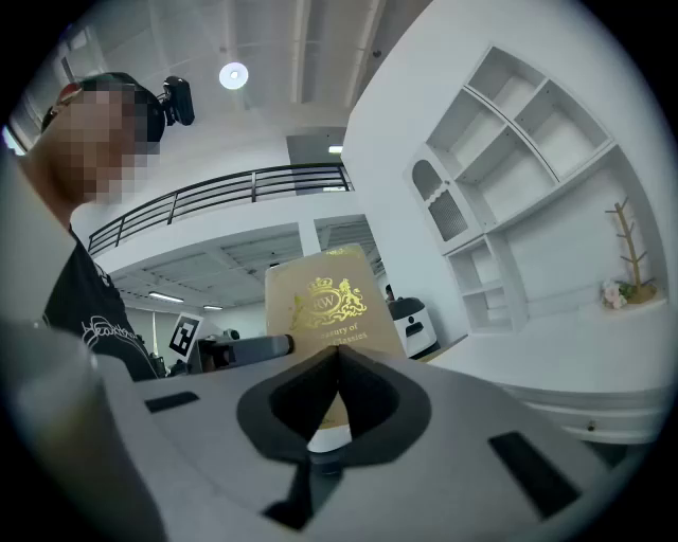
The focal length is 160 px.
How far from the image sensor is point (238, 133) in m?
2.507

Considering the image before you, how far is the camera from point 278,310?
0.696ft

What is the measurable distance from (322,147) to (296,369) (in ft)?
13.716

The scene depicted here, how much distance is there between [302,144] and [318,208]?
218.3 centimetres

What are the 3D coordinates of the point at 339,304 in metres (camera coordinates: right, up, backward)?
(0.000, -0.046, -0.204)

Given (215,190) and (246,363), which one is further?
(215,190)

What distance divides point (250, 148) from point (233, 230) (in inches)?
81.90

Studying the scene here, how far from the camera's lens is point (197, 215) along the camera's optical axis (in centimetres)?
190.9

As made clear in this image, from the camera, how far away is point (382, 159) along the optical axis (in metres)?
1.520

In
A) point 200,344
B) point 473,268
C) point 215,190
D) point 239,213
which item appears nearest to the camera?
point 200,344

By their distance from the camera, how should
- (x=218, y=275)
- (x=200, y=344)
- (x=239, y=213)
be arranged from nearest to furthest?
(x=200, y=344), (x=239, y=213), (x=218, y=275)

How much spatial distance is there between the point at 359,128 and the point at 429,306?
2.336 metres

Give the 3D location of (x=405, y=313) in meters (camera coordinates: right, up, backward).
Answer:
(0.484, -0.330, -1.111)

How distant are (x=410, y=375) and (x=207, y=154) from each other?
4.255 m

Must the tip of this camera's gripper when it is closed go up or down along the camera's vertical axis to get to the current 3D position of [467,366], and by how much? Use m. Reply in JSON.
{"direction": "down", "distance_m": 0.357}

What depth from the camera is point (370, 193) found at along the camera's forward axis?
1935 mm

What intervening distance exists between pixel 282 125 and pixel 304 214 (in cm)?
239.1

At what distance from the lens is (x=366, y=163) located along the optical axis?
1.850 m

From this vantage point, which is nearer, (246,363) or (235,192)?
(246,363)

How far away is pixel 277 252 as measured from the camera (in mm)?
2945

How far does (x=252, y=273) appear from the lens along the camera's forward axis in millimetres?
3355

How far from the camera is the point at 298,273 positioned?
0.235m

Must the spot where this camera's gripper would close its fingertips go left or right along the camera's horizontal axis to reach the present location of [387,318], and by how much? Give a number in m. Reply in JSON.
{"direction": "right", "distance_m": 0.067}

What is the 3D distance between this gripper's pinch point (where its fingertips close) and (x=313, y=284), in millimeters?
125

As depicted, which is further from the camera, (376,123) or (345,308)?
(376,123)

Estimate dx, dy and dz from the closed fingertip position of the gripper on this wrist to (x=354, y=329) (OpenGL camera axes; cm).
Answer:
(2.5, -2.0, -7.9)

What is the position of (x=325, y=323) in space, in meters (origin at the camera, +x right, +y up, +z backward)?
(-0.017, -0.068, -0.193)
